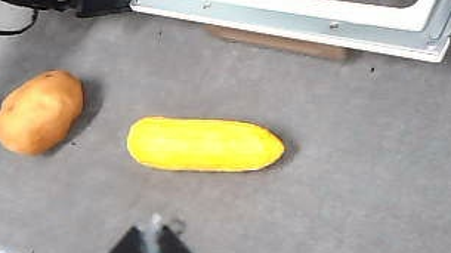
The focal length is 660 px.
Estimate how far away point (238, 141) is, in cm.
51.9
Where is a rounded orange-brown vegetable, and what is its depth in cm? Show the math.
Position in the image: (37, 114)
Endpoints: (5, 147), (75, 77)
Span in the image = √((75 - 5)² + (147 - 77)²) = 99 px
Actual span ≈ 9.3 cm
Depth = focal length × actual span / span in the image = 660 × 9.3 / 99 = 62.0 cm
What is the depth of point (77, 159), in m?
0.63
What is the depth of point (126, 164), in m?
0.60
